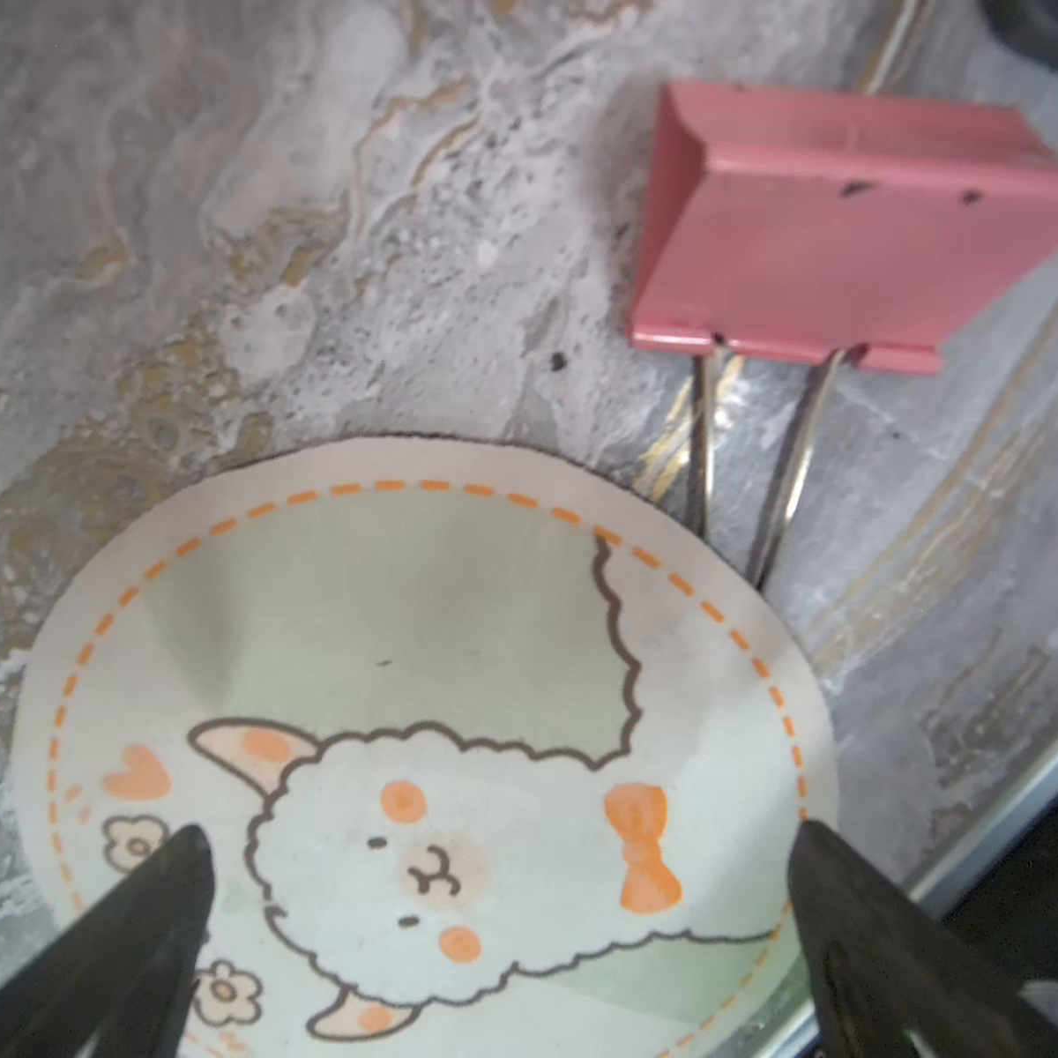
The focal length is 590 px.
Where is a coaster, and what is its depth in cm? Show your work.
Pixel: (402, 659)
Edges: (13, 748), (832, 748)
Size in the image = 832 - 13 = 819 px
Physical size ≈ 17.3 cm
Depth = focal length * physical size / size in the image = 590 * 17.3 / 819 = 12.5 cm
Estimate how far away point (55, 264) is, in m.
0.097
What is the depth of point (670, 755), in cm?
12.4
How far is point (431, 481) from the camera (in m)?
0.106
